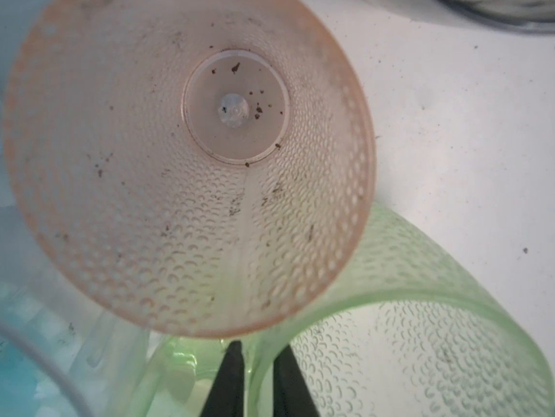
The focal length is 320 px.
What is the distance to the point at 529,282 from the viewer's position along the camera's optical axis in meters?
0.166

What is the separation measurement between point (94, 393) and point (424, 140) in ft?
0.448

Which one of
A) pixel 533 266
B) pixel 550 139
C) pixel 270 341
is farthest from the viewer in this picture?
pixel 533 266

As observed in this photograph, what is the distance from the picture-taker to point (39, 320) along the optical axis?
0.230 feet

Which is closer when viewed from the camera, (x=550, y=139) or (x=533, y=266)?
(x=550, y=139)

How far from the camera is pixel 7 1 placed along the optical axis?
11.5cm

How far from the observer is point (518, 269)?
163 millimetres

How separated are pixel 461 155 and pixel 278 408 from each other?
11.7cm

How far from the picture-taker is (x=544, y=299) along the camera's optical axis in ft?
0.558

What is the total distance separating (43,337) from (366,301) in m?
0.069

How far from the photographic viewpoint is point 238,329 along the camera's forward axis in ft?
0.249

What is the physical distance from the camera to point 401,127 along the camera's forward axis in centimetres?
13.5

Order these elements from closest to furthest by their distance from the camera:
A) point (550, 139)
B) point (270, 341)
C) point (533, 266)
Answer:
point (270, 341)
point (550, 139)
point (533, 266)

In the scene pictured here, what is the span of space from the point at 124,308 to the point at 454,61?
0.445ft

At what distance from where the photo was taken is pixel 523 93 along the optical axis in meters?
0.129

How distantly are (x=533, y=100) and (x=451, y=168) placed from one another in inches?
1.46

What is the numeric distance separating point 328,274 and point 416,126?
0.296 feet

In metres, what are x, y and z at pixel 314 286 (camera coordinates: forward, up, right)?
(0.073, -0.015, 0.008)

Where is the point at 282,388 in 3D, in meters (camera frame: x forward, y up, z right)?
(0.080, -0.038, 0.001)

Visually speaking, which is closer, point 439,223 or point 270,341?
point 270,341

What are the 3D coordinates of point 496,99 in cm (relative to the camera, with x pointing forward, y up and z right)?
(13.1, 4.1, 8.6)

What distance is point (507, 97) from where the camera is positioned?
0.427 feet

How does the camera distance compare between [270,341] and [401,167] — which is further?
[401,167]
